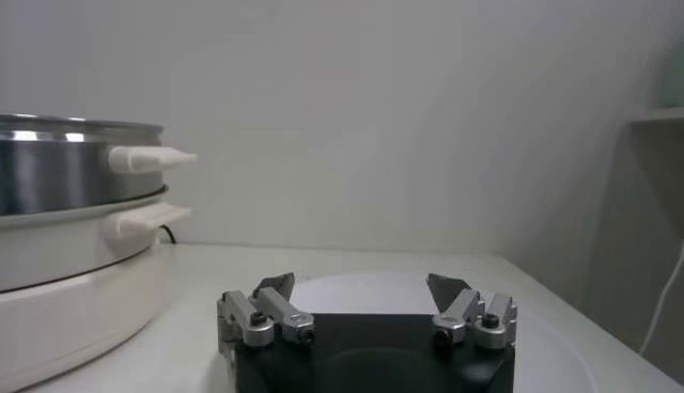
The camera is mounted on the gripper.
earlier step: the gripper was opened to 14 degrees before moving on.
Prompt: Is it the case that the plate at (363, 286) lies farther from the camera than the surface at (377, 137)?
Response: no

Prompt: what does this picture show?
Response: a black gripper with silver fingers is over a white surface with a round white plate-like thing on it, next to a stacked white and silver appliance with white handles.

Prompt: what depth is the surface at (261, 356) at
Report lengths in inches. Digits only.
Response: 5

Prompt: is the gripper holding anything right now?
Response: no, its fingers are open and there's nothing between them.

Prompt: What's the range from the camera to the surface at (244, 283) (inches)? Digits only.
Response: 20

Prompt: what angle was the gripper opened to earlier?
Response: it was opened to 14 degrees.

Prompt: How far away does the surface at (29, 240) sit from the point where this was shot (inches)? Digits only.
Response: 10

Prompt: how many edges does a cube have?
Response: twelve edges

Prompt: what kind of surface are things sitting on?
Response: a plain white tabletop

